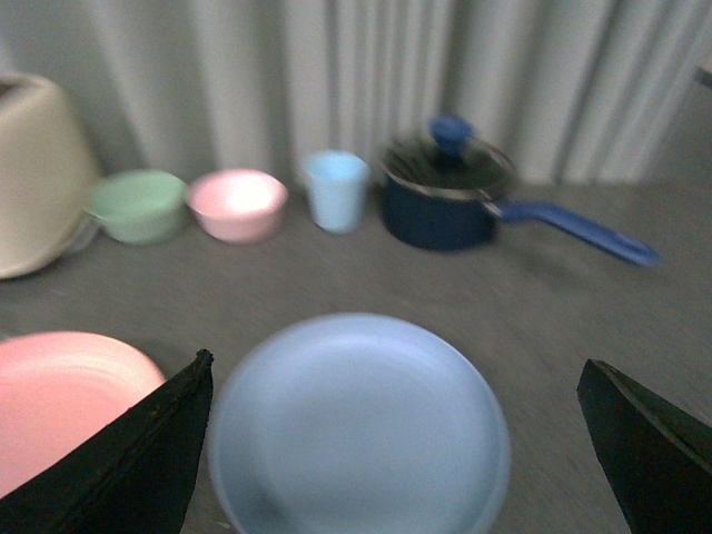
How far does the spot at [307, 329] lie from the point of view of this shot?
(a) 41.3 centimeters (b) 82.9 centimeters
a
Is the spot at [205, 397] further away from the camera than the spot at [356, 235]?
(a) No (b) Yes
a
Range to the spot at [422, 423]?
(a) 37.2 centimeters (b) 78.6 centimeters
a
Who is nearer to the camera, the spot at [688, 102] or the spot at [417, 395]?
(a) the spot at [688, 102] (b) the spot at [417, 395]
b
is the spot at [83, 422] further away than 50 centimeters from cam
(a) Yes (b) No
b
